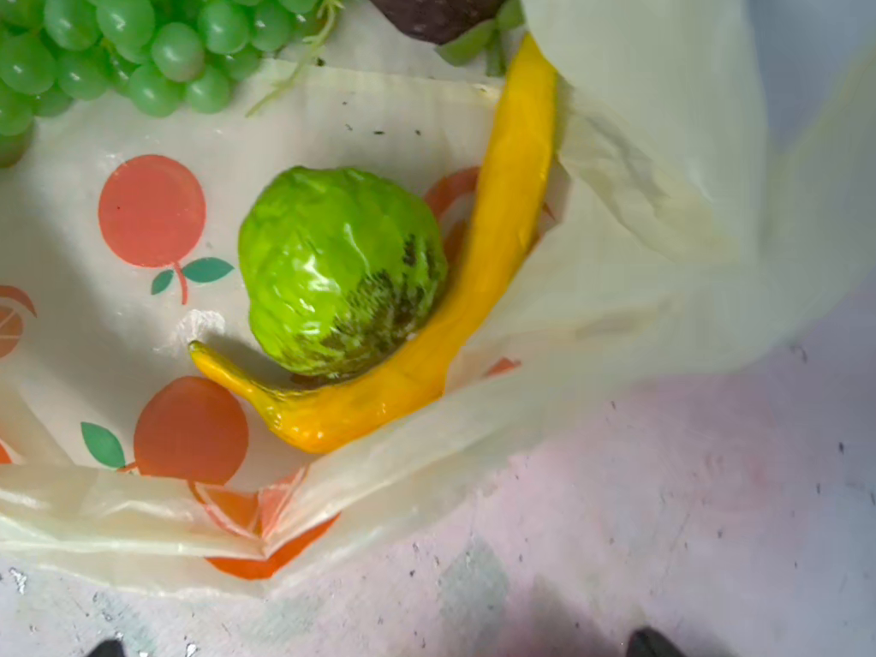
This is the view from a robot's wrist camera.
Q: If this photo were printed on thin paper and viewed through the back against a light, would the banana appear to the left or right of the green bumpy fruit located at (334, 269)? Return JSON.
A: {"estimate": "left"}
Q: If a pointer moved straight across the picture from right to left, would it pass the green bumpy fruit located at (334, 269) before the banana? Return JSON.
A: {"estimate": "no"}
